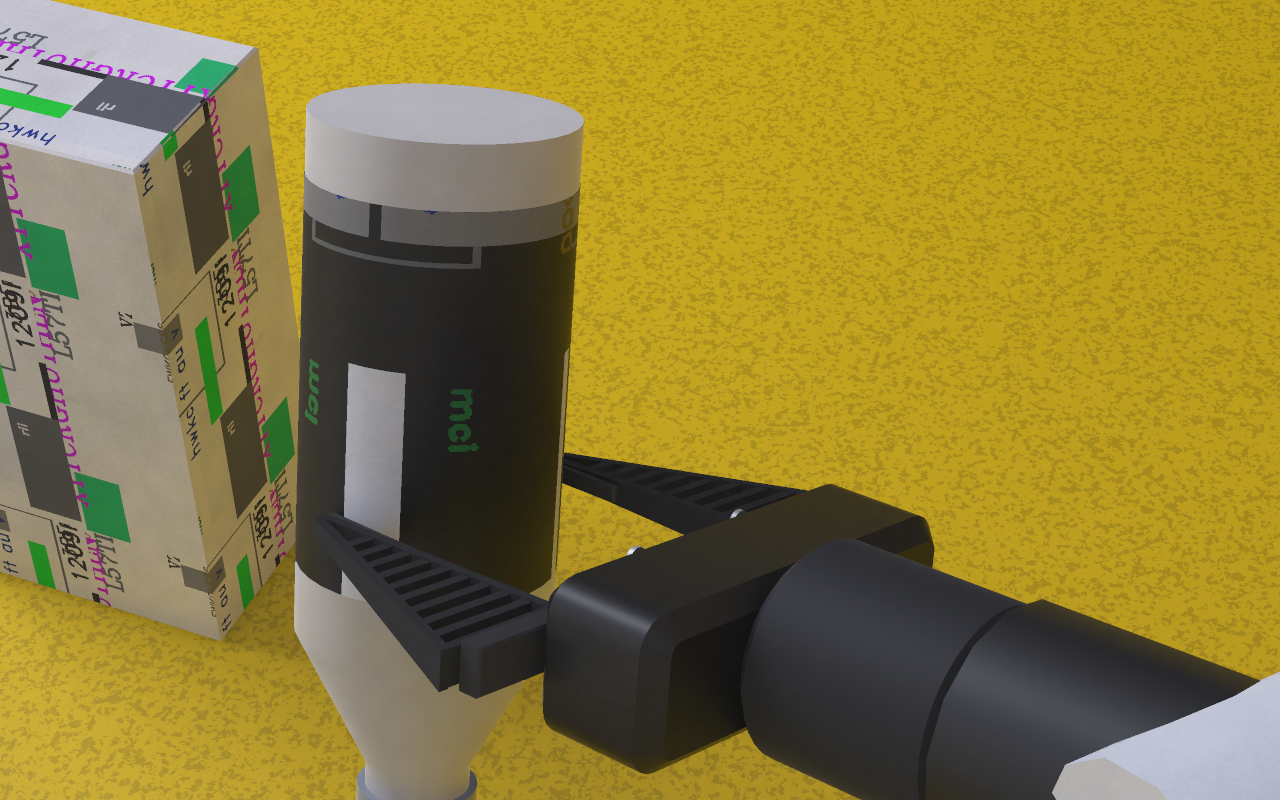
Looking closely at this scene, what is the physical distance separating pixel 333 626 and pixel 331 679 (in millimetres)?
17

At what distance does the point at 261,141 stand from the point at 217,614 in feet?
0.473

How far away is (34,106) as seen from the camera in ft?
2.082

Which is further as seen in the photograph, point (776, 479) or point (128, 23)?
point (776, 479)

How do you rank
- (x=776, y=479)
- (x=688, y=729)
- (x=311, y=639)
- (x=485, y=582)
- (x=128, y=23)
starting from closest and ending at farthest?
(x=688, y=729)
(x=485, y=582)
(x=311, y=639)
(x=128, y=23)
(x=776, y=479)

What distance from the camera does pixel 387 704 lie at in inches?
22.39

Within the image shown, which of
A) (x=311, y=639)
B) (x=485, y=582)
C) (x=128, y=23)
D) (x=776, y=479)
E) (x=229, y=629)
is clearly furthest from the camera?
(x=776, y=479)

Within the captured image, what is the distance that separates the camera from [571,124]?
0.547m

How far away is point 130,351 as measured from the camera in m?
0.656

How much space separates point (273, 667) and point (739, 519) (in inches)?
9.31

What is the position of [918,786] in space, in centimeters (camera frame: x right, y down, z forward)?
(5.3, 7.4, 46.4)

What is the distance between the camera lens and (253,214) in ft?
2.218

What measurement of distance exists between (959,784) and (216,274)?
29.5 cm

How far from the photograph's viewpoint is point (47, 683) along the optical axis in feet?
2.337

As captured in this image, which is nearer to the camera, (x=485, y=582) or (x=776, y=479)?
(x=485, y=582)

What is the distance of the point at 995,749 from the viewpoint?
1.471ft

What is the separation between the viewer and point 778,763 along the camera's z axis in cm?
68.5

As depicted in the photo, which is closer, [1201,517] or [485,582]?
[485,582]

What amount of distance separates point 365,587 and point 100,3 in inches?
21.43

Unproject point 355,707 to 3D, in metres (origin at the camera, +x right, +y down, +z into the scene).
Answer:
(-0.068, 0.073, 0.575)

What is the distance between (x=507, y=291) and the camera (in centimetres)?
53.6

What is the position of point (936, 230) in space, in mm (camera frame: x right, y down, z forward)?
(107, -61, 873)

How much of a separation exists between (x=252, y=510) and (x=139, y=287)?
0.105 m
